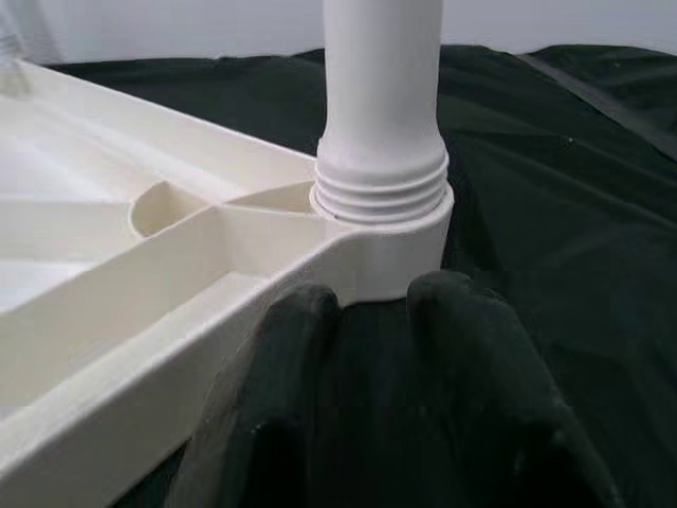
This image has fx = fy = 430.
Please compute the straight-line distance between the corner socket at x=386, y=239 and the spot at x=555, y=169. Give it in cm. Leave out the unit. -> 16.9
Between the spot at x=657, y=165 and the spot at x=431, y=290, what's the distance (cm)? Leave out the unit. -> 26.0
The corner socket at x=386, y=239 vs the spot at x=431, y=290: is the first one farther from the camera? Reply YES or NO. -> YES
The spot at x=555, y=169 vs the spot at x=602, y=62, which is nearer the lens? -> spot at x=555, y=169
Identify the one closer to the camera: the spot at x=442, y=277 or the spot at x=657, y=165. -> spot at x=442, y=277
